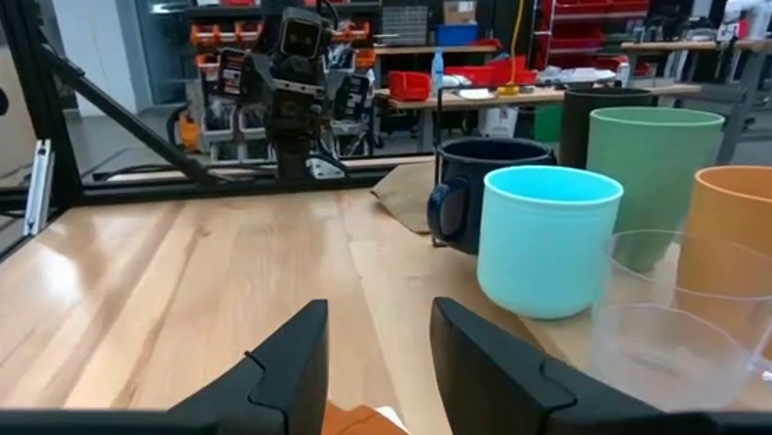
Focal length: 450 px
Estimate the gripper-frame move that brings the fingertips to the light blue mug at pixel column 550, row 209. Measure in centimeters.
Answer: 11.9 cm right, 2.1 cm down, 16.3 cm forward
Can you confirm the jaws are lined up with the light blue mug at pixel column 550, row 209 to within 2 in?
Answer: nope
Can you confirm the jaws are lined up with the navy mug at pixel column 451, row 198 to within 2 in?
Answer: nope
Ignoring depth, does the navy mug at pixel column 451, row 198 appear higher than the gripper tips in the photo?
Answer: yep
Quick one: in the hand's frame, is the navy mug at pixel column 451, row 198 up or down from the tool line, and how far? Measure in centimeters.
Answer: 4.6 cm down
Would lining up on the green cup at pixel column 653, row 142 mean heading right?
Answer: yep
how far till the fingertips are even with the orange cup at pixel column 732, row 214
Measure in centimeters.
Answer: 13.4 cm
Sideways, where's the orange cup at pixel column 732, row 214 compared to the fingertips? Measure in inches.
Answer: 8.0 in right
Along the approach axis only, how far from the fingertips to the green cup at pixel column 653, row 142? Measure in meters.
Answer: 0.227 m
